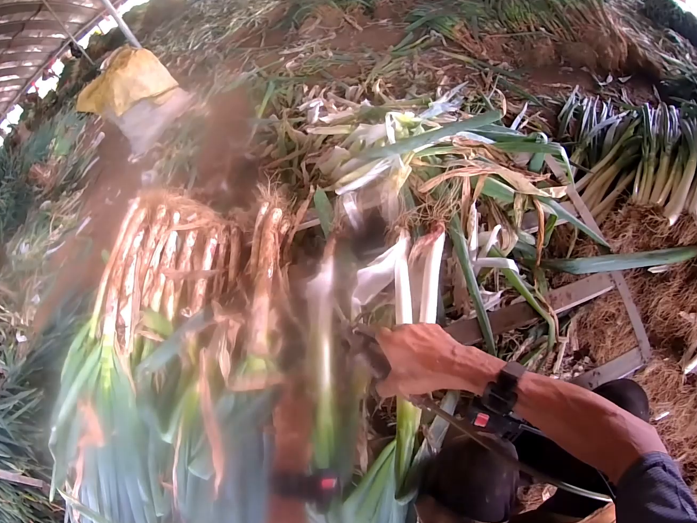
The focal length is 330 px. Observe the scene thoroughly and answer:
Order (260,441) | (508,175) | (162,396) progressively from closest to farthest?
(260,441) < (162,396) < (508,175)

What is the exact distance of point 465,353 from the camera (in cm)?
34.0

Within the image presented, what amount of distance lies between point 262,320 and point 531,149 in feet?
2.208

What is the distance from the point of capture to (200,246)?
2.295ft

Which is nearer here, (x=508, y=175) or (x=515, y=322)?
(x=515, y=322)

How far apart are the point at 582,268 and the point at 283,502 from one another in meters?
0.633

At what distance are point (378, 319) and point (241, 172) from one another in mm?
914

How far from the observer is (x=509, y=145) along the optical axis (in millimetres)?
663

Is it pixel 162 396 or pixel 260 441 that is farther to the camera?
pixel 162 396

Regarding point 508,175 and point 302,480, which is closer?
point 302,480

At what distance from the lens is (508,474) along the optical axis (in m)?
0.293

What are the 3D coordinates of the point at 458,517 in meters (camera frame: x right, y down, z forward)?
(0.139, 0.292, 0.281)

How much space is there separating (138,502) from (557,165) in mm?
1113

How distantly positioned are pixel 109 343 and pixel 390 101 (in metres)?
1.116

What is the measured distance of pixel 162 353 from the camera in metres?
0.527

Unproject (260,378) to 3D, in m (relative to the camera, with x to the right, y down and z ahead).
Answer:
(-0.139, 0.187, 0.491)

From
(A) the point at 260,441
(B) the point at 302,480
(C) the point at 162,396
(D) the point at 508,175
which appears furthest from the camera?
(D) the point at 508,175

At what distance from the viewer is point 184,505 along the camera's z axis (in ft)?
1.235

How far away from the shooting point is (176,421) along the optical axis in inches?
17.29

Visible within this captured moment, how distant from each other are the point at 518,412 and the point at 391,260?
0.339m

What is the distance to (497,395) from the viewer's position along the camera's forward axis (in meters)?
0.295

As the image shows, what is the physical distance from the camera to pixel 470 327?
0.549 meters

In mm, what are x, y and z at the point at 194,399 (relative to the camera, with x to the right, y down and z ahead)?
(-248, 223, 457)
